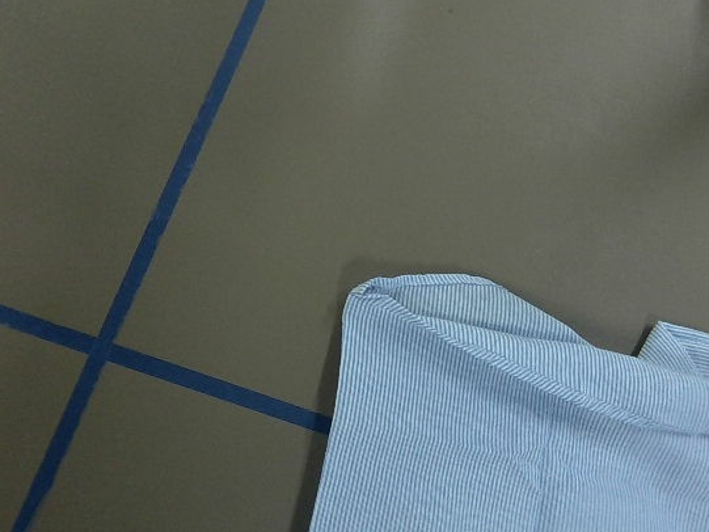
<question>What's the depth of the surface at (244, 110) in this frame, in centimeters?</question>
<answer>37.9 cm</answer>
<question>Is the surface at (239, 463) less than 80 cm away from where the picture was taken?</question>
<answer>yes</answer>
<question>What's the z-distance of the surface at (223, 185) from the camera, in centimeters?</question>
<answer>37.0 cm</answer>
